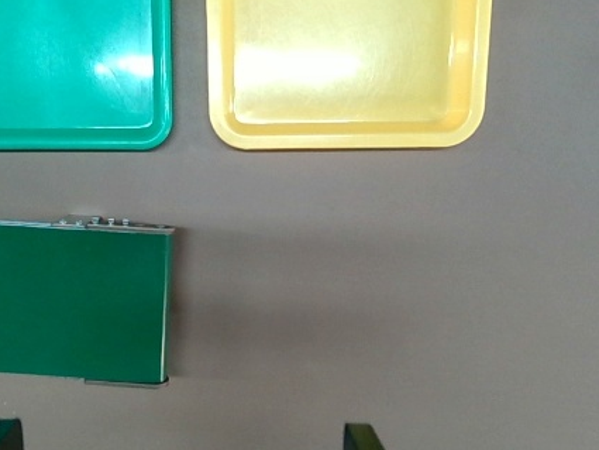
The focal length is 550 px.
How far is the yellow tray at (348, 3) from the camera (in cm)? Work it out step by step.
Physical size ≈ 26.4 cm
Edges: (209, 23), (489, 23)
Size in the image = 489 - 209 = 280 px
Distance from the camera = focal length · physical size / size in the image = 550 · 26.4 / 280 = 51.9 cm
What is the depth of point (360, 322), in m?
0.587
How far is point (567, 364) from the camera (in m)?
0.588
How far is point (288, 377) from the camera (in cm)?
60.1
